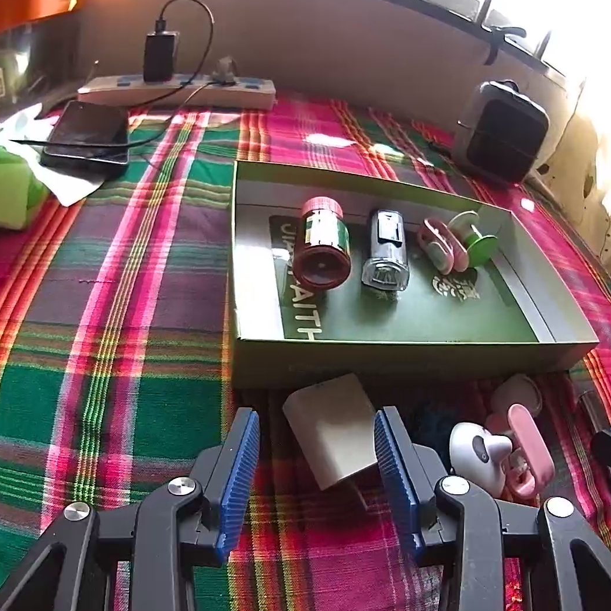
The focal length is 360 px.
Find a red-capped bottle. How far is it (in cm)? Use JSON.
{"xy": [323, 246], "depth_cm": 17.9}
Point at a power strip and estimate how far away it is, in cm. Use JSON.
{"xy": [181, 91], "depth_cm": 34.2}
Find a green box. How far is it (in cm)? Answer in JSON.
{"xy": [409, 351], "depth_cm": 14.9}
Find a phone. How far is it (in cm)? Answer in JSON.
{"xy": [88, 138], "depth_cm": 22.8}
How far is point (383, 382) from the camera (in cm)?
16.8
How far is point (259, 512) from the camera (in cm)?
12.3
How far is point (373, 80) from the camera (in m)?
0.488
